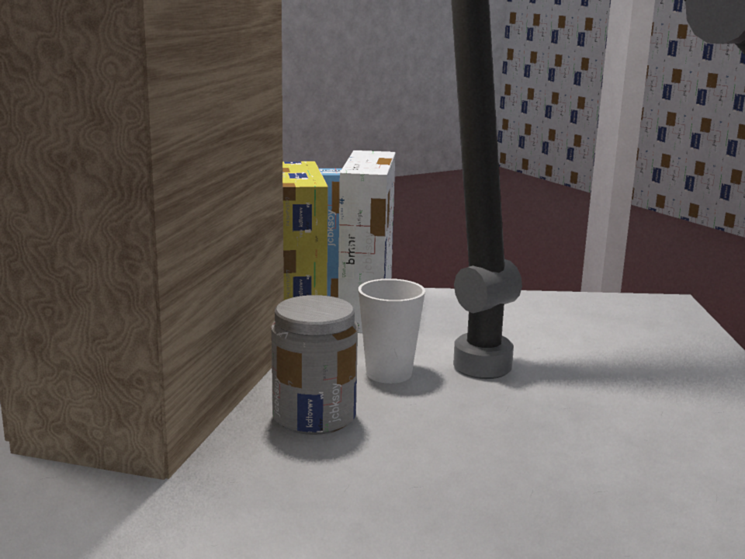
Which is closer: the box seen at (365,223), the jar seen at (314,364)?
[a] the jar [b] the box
[a]
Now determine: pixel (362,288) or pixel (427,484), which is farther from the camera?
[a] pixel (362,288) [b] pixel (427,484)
[a]
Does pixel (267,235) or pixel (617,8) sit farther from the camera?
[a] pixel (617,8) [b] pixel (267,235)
[a]
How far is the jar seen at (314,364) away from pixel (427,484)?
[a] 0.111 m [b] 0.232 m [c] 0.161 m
[c]
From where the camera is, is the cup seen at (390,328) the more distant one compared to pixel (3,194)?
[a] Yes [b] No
[a]
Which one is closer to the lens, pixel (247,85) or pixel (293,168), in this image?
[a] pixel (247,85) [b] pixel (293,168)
[a]
